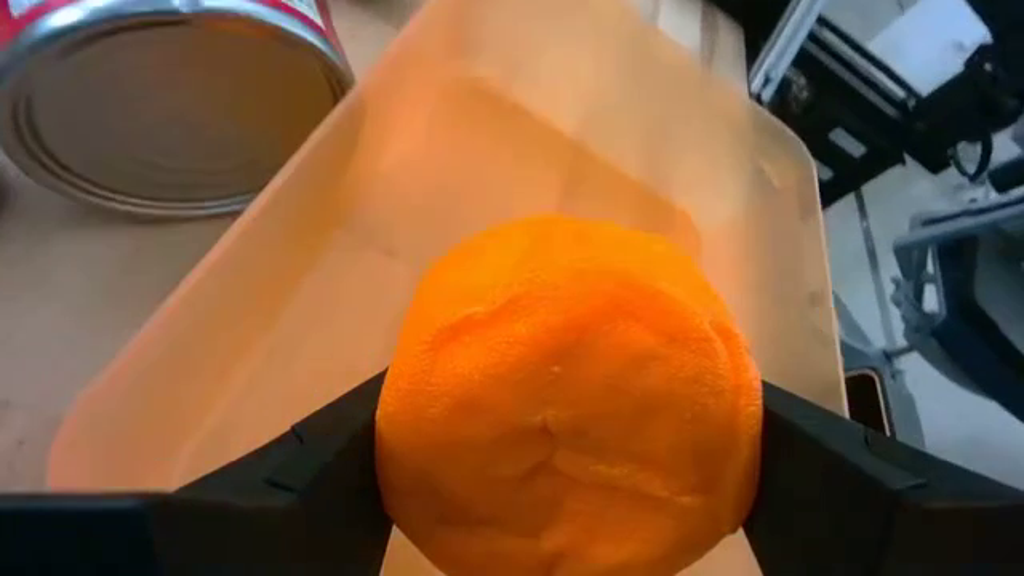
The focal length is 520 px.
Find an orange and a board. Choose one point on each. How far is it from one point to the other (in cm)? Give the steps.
Orange: pixel (570, 392), depth: about 7.7 cm
Board: pixel (479, 176), depth: about 23.6 cm
Offset across the image: about 7.2 cm
Depth offset = 23.6 - 7.7 = 15.9 cm
Distance = sqrt(offset across the image^2 + depth offset^2) = sqrt(7.2^2 + 15.9^2) = 17.5 cm
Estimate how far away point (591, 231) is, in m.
0.087
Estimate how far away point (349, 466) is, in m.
0.071
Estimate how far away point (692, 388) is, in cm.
7.7
